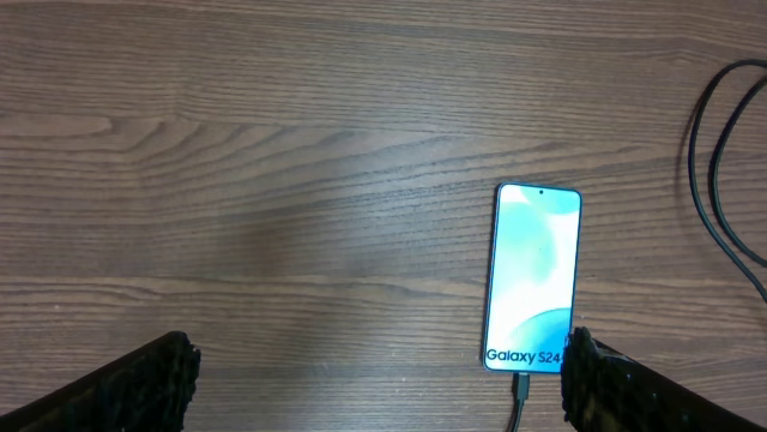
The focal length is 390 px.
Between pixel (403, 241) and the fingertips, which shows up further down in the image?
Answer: In the image, the fingertips appear further down.
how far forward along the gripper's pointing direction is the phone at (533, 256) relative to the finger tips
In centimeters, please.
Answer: That'd be 21.1 cm.
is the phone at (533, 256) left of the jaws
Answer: nope
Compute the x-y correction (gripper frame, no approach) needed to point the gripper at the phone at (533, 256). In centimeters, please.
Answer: Go 12.7 cm right and 10.3 cm down.
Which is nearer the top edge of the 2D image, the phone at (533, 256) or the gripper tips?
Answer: The phone at (533, 256) is nearer the top of the 2D image than the gripper tips.
